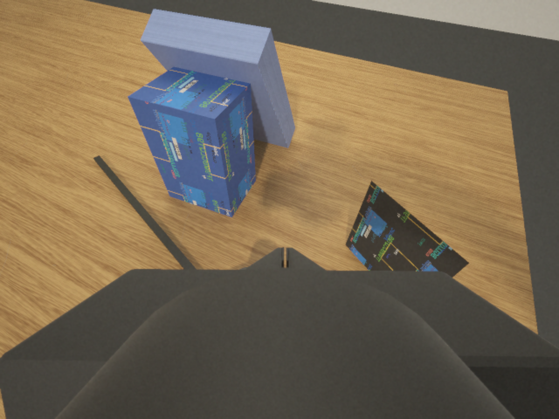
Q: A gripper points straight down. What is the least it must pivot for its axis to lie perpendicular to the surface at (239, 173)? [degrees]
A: 90
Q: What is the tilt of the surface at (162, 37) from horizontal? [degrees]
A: 32
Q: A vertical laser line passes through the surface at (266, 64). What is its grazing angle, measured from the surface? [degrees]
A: 0
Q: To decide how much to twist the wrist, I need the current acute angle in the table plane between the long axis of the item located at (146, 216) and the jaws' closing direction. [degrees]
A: 45
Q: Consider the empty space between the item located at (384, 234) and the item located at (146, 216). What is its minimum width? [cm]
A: 15.3
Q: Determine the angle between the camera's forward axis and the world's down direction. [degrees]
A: 40
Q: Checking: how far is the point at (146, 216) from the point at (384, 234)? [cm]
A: 25.0
